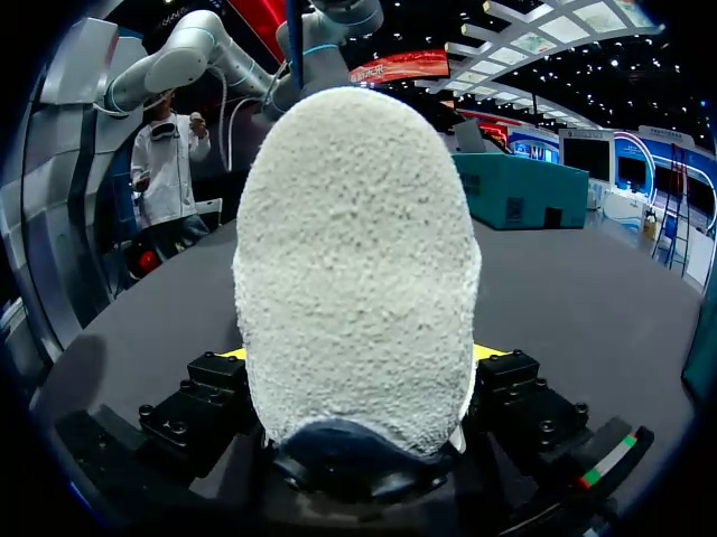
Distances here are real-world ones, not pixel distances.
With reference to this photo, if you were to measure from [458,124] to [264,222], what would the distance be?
1005mm

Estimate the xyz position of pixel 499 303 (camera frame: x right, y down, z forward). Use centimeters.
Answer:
(12.1, 4.1, 18.4)

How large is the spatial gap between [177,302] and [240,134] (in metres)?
2.715

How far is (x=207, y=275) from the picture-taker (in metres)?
0.268

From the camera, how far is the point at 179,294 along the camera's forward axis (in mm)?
221

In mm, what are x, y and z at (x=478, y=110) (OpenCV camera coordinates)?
(3085, -3945, 4922)

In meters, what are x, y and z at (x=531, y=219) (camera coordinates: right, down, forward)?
(0.327, -0.073, 0.376)

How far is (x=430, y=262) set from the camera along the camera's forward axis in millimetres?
51

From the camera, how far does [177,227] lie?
1089 mm

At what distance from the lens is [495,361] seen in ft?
0.236

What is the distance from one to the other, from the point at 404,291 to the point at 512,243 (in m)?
0.355

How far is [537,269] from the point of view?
0.236 metres

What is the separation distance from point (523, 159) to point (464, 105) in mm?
6454

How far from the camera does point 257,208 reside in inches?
2.07

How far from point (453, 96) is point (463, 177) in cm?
634.2

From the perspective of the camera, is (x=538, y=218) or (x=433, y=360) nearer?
(x=433, y=360)

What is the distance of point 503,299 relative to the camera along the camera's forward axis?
190 mm

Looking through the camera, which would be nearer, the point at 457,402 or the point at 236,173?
the point at 457,402

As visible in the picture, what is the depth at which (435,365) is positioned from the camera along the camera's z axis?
0.050m

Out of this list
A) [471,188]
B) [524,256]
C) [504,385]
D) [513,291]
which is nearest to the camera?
[504,385]

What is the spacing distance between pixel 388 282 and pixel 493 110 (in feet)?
23.652

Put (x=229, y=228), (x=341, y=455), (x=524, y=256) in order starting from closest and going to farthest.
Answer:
(x=341, y=455), (x=524, y=256), (x=229, y=228)

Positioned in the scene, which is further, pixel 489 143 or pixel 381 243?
pixel 489 143
